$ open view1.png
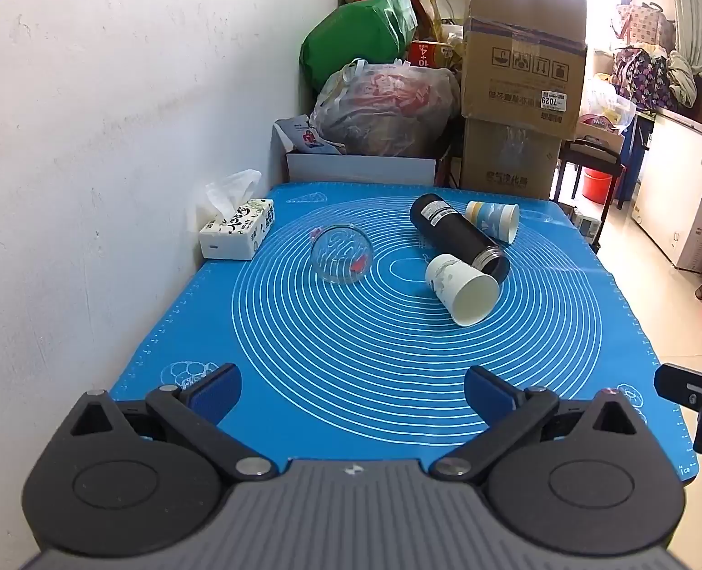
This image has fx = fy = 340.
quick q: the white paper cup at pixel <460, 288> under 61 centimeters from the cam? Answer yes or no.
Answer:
yes
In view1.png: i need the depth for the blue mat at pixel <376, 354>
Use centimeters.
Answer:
36.1 centimeters
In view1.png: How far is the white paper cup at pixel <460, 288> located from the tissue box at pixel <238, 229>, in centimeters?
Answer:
33.4 centimeters
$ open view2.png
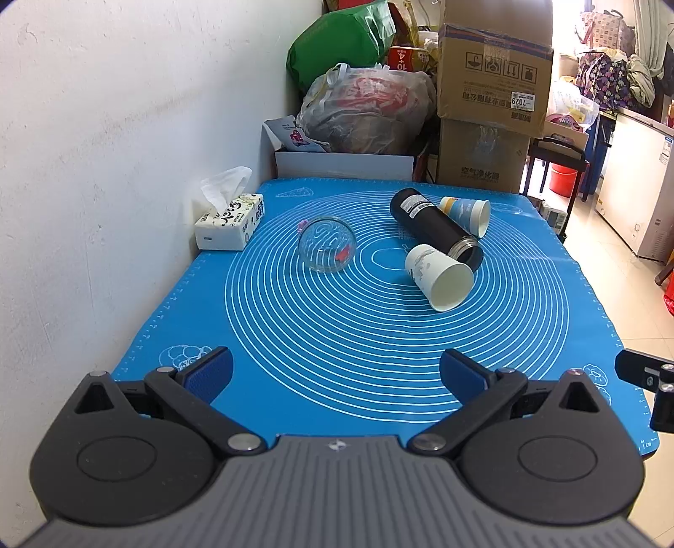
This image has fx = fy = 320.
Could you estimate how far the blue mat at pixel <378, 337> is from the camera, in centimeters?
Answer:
35.9 centimeters
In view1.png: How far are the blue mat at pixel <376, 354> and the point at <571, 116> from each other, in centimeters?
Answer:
64.0 centimeters
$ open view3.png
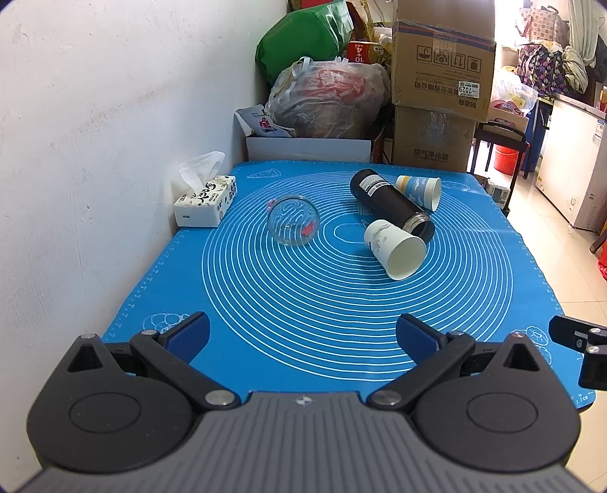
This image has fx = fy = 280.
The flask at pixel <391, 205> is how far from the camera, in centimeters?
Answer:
45.0 centimeters
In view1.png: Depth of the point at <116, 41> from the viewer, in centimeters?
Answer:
24.7 centimeters
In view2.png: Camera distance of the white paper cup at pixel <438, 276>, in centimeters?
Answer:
35.6 centimeters
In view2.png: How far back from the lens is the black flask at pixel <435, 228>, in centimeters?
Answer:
45.1 centimeters
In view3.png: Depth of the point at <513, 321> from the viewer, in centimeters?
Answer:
30.3 centimeters
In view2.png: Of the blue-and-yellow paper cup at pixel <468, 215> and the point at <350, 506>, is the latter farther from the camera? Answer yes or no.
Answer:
no
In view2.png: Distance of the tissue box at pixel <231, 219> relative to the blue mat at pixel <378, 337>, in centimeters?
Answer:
31.0 centimeters
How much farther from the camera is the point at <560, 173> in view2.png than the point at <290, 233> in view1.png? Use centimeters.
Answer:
123.3 centimeters
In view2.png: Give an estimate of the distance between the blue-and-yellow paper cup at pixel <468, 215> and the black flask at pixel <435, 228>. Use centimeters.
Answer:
11.1 centimeters
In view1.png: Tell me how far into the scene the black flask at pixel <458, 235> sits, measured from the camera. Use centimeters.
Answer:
45.2 centimeters
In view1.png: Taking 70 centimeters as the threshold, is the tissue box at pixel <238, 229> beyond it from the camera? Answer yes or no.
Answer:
no
